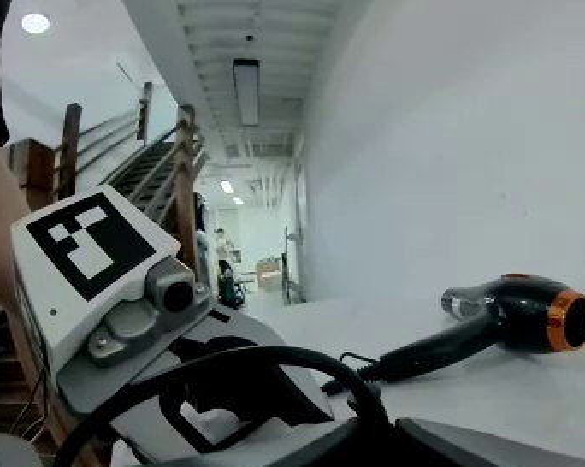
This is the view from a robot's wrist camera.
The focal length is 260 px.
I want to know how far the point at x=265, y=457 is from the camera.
0.060 m.
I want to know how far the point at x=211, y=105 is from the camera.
3.289 m.
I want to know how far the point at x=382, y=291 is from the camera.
1.071 m.
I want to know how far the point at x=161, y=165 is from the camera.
2.225 m.
